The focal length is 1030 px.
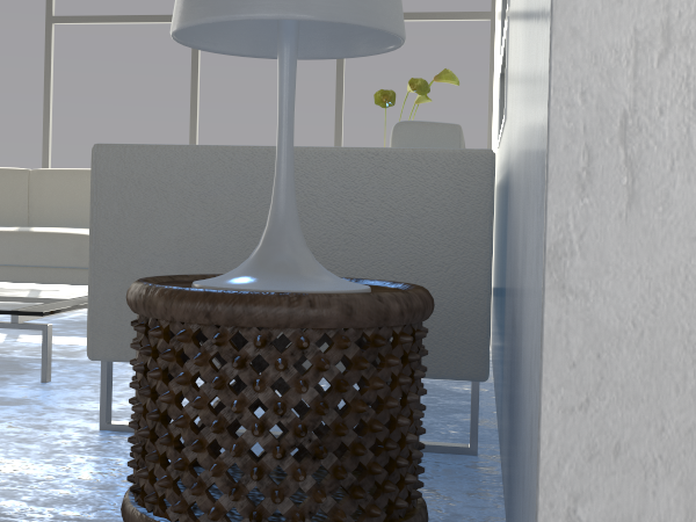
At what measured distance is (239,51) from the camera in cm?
165

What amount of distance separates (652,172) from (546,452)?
243mm

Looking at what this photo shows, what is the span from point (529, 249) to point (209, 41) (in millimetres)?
745

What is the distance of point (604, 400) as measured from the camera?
85cm

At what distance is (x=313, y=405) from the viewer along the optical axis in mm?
1333

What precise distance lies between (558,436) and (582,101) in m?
0.27

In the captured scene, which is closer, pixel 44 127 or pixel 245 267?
pixel 245 267

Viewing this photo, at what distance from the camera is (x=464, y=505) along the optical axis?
1.67 m

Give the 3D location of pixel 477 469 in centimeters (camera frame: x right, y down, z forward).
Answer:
(24, 38, 191)

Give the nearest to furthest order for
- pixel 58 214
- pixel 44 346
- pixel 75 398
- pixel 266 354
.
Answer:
pixel 266 354
pixel 75 398
pixel 44 346
pixel 58 214

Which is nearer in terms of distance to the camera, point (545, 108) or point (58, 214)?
point (545, 108)

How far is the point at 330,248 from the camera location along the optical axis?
1988 mm

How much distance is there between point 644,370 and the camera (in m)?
0.85

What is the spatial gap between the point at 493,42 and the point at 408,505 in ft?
17.4

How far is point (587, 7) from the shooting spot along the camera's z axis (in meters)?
0.84

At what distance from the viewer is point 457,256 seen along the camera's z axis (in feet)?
6.42

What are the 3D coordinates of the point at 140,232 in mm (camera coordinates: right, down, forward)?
(-414, -57, 2034)

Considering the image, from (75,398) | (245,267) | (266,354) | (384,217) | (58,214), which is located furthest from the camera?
(58,214)

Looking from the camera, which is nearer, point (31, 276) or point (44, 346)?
point (44, 346)

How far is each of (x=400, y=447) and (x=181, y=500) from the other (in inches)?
12.1

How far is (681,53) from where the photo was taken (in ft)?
2.73

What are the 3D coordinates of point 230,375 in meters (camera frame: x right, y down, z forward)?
(-0.15, 0.15, 1.33)

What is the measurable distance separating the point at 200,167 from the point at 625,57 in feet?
4.21
